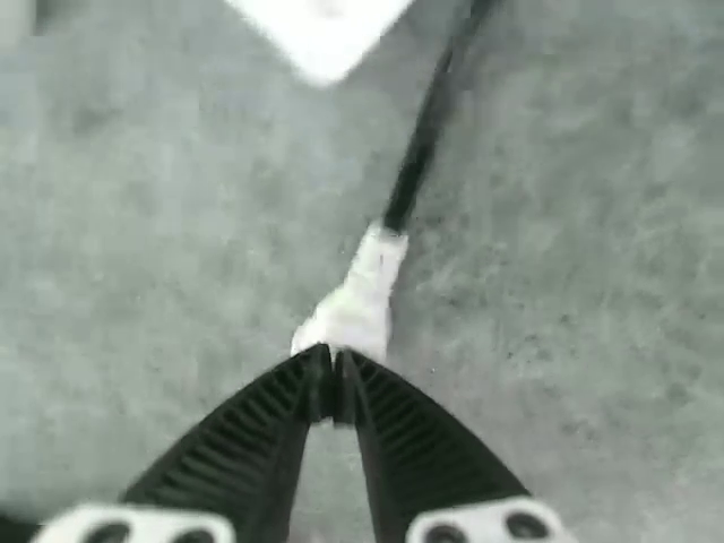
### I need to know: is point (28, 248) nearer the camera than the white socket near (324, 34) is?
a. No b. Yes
a.

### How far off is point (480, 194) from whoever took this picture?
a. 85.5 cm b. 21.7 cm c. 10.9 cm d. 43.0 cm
c.

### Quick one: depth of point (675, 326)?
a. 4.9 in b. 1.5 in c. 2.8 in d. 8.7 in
a.

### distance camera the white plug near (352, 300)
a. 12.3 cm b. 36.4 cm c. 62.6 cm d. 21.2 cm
a.

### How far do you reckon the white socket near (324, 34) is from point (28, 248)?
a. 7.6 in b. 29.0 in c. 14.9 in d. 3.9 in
d.

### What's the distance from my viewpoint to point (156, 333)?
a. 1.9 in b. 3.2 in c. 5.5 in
c.

